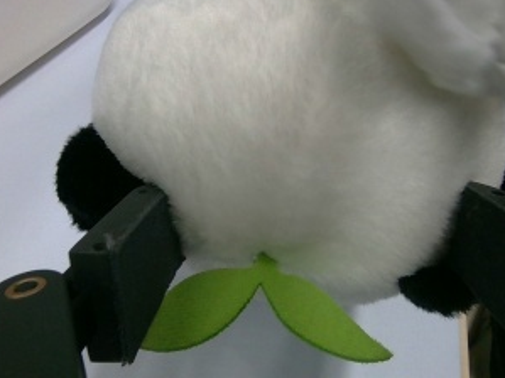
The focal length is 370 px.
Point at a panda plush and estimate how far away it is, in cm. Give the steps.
Pixel: (272, 112)
Edges: (97, 80), (502, 173)
Span in pixels = √((502 − 97)² + (173 − 80)²) = 416 px
Actual span ≈ 10.4 cm
Distance from the camera = focal length × actual span / span in pixels = 370 × 10.4 / 416 = 9.2 cm
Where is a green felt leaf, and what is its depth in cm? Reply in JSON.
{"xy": [309, 314], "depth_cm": 8.3}
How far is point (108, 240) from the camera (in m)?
0.067
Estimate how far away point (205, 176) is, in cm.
8.3
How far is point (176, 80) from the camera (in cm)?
7.8
